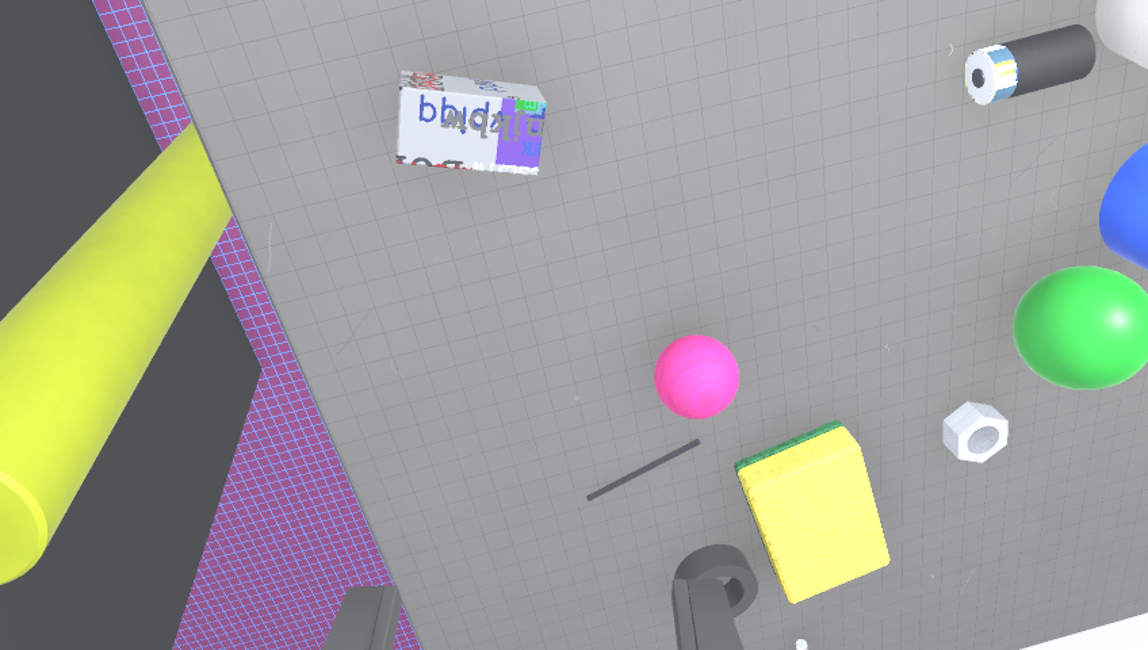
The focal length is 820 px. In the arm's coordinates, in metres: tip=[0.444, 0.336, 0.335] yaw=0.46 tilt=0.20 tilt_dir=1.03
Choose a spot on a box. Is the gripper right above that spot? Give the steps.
Box: pixel (469, 123)
Spot straight below the gripper: (461, 149)
Error right in the image ≈ 0.004 m
Error up in the image ≈ 0.010 m
Image right, in the arm's axes = (cos(yaw), sin(yaw)) = (cos(0.46), sin(0.46)) = (0.896, 0.444)
Image up, in the arm's axes = (-sin(yaw), cos(yaw)) = (-0.444, 0.896)
Move = error right · image right + error up · image up = 0.004 · (0.896, 0.444) + 0.010 · (-0.444, 0.896) = (-0.001, 0.011) m
Target = tip + move = (0.444, 0.336) + (-0.001, 0.011) = (0.443, 0.347) m
Length of the move = √((-0.001)² + 0.011²) = 0.011 m
Lined up (within 0.02 m)? 0.011 < 0.02, so yes
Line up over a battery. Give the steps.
Battery: pixel (1029, 64)
Spot straight below the gripper: (461, 149)
Error right in the image ≈ 0.266 m
Error up in the image ≈ 0.016 m
Image right, in the arm's axes = (cos(yaw), sin(yaw)) = (cos(0.46), sin(0.46)) = (0.896, 0.444)
Image up, in the arm's axes = (-sin(yaw), cos(yaw)) = (-0.444, 0.896)
Move = error right · image right + error up · image up = 0.266 · (0.896, 0.444) + 0.016 · (-0.444, 0.896) = (0.231, 0.132) m
Target = tip + move = (0.444, 0.336) + (0.231, 0.132) = (0.675, 0.468) m
Length of the move = √(0.231² + 0.132²) = 0.266 m
Lined up already (within 0.02 m)? 0.266 ≥ 0.02, so no
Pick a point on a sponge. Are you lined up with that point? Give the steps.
Sponge: pixel (814, 511)
Spot straight below the gripper: (461, 149)
Error right in the image ≈ 0.187 m
Error up in the image ≈ -0.239 m
Image right, in the arm's axes = (cos(yaw), sin(yaw)) = (cos(0.46), sin(0.46)) = (0.896, 0.444)
Image up, in the arm's axes = (-sin(yaw), cos(yaw)) = (-0.444, 0.896)
Move = error right · image right + error up · image up = 0.187 · (0.896, 0.444) + (-0.239) · (-0.444, 0.896) = (0.274, -0.131) m
Target = tip + move = (0.444, 0.336) + (0.274, -0.131) = (0.718, 0.205) m
Length of the move = √(0.274² + (-0.131)²) = 0.304 m
Lined up (within 0.02 m)? 0.304 ≥ 0.02, so no
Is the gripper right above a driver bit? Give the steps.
Driver bit: pixel (643, 470)
Spot straight below the gripper: (461, 149)
Error right in the image ≈ 0.089 m
Error up in the image ≈ -0.210 m
Image right, in the arm's axes = (cos(yaw), sin(yaw)) = (cos(0.46), sin(0.46)) = (0.896, 0.444)
Image up, in the arm's axes = (-sin(yaw), cos(yaw)) = (-0.444, 0.896)
Move = error right · image right + error up · image up = 0.089 · (0.896, 0.444) + (-0.210) · (-0.444, 0.896) = (0.173, -0.149) m
Target = tip + move = (0.444, 0.336) + (0.173, -0.149) = (0.617, 0.187) m
Length of the move = √(0.173² + (-0.149)²) = 0.228 m
Lined up (within 0.02 m)? 0.228 ≥ 0.02, so no
